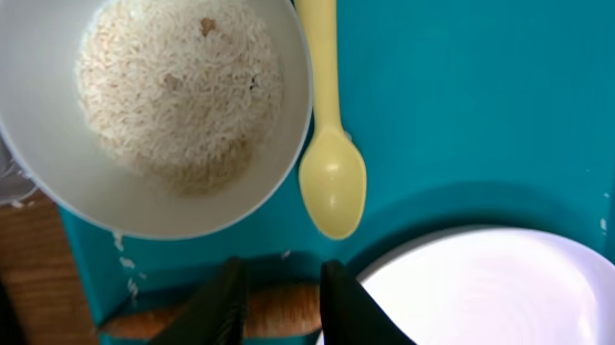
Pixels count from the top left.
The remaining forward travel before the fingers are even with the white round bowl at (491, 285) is 7.7 cm.
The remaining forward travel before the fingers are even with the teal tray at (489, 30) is 10.6 cm.
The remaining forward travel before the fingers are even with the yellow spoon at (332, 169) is 8.2 cm.
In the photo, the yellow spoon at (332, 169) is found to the right of the gripper.
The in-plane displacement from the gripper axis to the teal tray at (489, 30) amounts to 9.7 cm to the right and 4.7 cm up.
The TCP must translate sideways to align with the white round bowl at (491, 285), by 11.8 cm to the right.
